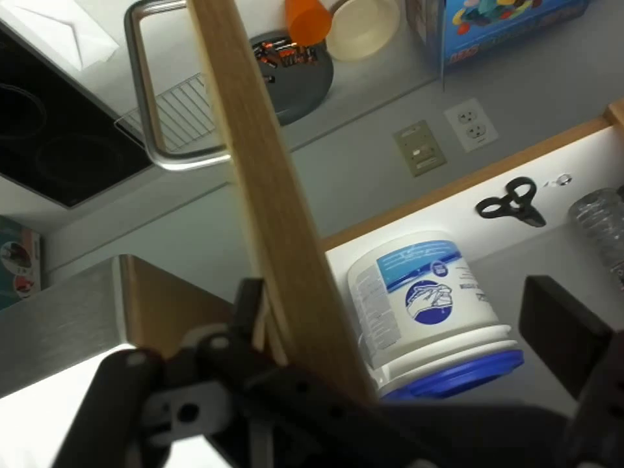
Question: How far is the spot at pixel (65, 392) from me, looking through this camera (centimetres)?
Answer: 35.7cm.

Question: What's the camera depth reading for the gray plate at (301, 91) (centimetres)?
Answer: 98.7cm.

Question: Which has the larger depth value, the spot at pixel (541, 318) or the spot at pixel (609, 232)?
Answer: The spot at pixel (609, 232).

